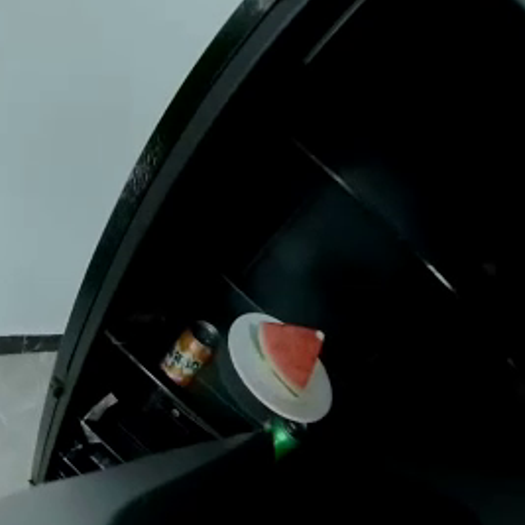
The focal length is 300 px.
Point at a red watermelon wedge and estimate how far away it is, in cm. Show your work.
Pixel: (293, 349)
Endpoints: (258, 346), (313, 364)
Size in pixels = sqrt((313 - 258)^2 + (364 - 346)^2) = 58 px
Physical size ≈ 6.5 cm
Distance from the camera = focal length * physical size / size in pixels = 300 * 6.5 / 58 = 33.6 cm
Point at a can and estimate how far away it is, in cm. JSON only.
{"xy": [197, 341], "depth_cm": 45.5}
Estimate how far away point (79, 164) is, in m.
0.478
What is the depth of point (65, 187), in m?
0.492
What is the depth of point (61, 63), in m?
0.329
